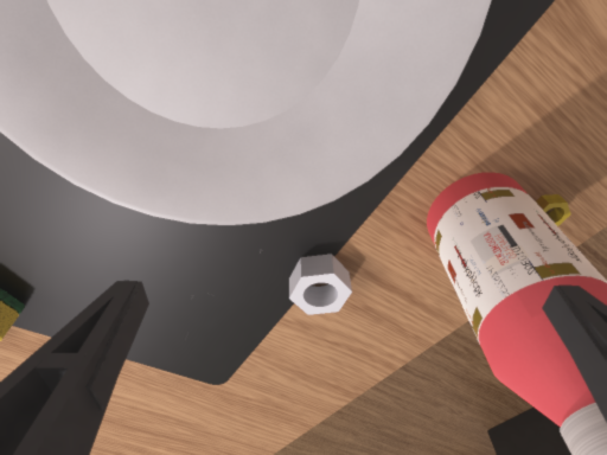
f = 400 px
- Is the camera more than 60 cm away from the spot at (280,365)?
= Nope
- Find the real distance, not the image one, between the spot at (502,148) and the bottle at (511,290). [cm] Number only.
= 8.2
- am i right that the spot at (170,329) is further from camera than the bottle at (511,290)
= Yep
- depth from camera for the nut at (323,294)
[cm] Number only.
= 24.5
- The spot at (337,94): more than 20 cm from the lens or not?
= Nope
